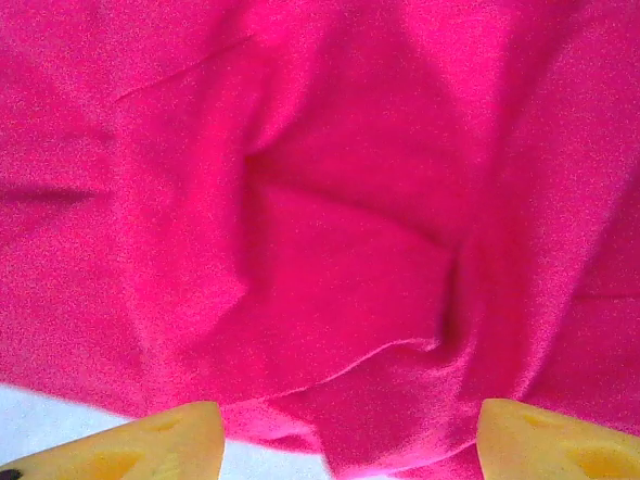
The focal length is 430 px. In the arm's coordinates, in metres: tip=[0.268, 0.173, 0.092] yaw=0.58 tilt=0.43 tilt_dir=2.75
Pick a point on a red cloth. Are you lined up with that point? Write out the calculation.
Red cloth: pixel (345, 222)
Where the gripper would land: (387, 348)
Gap right in the picture ≈ -0.018 m
Gap up in the picture ≈ 0.043 m
Picture right, in the arm's axes = (cos(yaw), sin(yaw)) = (cos(0.58), sin(0.58)) = (0.836, 0.548)
Picture up, in the arm's axes = (-sin(yaw), cos(yaw)) = (-0.548, 0.836)
Move = gap right × picture right + gap up × picture up = -0.018 × (0.836, 0.548) + 0.043 × (-0.548, 0.836) = (-0.039, 0.026) m
Goal = tip + move = (0.268, 0.173) + (-0.039, 0.026) = (0.229, 0.199) m
Length of the move = √((-0.039)² + 0.026²) = 0.047 m
Lined up (within 0.02 m)? 0.047 ≥ 0.02, so no
